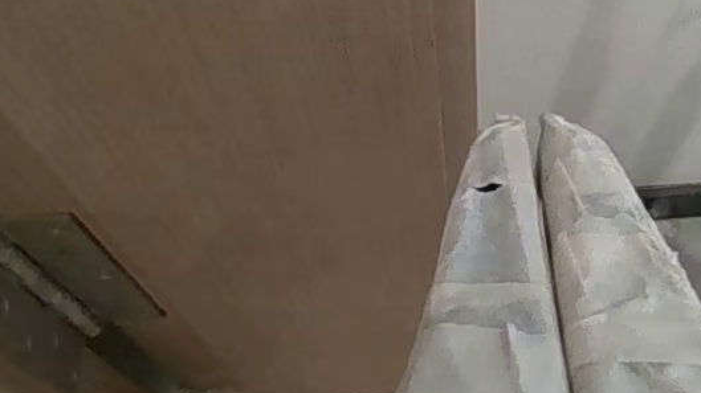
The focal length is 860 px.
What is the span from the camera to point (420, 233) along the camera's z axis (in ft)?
1.546

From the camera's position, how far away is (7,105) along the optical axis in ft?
1.223

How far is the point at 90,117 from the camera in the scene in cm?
37.8

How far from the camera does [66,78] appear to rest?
35.4 centimetres

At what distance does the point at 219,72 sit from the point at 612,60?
0.349 meters

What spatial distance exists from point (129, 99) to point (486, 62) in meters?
0.310

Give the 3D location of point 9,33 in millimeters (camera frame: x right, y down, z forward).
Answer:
(-122, -59, 330)

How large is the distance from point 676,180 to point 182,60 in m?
0.555

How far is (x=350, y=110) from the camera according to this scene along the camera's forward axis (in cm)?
36.9

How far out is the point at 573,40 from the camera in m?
0.580

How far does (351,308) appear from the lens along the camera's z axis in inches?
22.24

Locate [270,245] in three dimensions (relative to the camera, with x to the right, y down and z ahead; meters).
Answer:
(-0.042, 0.027, 0.484)

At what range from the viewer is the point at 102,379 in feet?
2.033

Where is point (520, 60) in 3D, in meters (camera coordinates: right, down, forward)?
(0.120, -0.096, 0.599)

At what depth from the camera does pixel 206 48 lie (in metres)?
0.333
